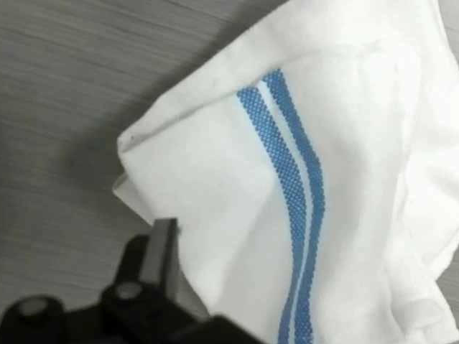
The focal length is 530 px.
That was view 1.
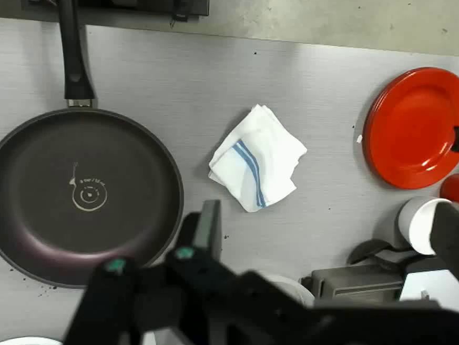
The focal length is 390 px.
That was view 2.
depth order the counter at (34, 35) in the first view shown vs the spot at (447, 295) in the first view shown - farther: The spot at (447, 295) in the first view shown.
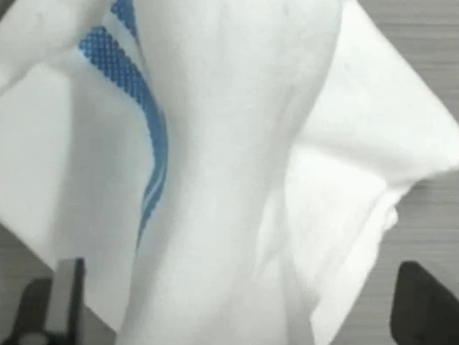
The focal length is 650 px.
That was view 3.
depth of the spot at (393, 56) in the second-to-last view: 74.8 cm.
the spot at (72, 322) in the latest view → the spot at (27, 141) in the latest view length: 8.5 cm.
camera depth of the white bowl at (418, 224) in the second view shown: 79.6 cm.
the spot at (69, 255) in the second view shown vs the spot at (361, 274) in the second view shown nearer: The spot at (69, 255) in the second view shown.
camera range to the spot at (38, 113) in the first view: 24.6 cm.
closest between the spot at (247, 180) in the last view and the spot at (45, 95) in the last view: The spot at (247, 180) in the last view.
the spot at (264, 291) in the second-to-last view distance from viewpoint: 9.2 cm.
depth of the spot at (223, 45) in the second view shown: 68.1 cm.
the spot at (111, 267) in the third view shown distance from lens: 20.0 cm.
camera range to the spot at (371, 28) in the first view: 22.3 cm.
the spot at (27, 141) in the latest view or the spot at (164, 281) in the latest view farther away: The spot at (27, 141) in the latest view.
